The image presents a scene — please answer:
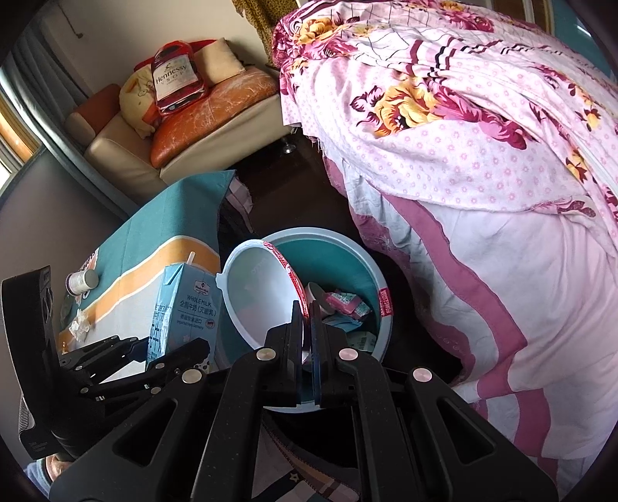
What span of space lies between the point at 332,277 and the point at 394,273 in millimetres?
232

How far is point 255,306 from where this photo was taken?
0.137m

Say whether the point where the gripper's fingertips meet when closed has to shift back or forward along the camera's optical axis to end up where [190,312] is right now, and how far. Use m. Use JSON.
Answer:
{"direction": "forward", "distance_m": 0.039}

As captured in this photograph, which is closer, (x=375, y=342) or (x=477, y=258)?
(x=477, y=258)

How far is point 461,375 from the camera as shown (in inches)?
12.41

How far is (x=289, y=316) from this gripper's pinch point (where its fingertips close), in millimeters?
12

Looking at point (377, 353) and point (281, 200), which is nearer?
point (377, 353)

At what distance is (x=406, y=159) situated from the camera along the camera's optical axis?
8.89 inches

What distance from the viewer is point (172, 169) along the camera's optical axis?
34.80 inches

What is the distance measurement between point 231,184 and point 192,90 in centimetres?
81.0

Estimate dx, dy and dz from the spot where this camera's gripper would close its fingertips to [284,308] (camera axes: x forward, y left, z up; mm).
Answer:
(6, 13, 2)

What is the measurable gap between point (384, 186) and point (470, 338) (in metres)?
0.262

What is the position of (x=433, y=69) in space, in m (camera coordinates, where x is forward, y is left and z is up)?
(0.181, -0.145, 0.204)

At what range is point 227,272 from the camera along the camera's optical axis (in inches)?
5.33

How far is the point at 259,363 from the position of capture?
7.2 centimetres

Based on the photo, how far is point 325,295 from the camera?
37.4 cm

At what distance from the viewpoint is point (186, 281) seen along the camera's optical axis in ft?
0.558

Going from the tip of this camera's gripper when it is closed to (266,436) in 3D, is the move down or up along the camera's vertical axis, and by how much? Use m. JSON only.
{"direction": "down", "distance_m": 0.200}

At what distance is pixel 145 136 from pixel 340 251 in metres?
1.265

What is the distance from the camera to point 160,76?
2.620 feet

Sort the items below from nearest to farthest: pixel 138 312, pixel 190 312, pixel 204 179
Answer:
1. pixel 190 312
2. pixel 138 312
3. pixel 204 179

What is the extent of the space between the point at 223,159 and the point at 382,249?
80.5 cm

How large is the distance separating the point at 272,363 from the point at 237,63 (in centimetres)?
140.4

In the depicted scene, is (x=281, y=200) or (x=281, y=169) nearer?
(x=281, y=200)

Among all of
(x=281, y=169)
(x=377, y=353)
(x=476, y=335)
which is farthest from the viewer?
(x=281, y=169)

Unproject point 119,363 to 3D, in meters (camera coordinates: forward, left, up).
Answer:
(0.134, 0.154, -0.095)

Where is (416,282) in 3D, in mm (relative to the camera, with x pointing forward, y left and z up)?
(389, -199, -61)
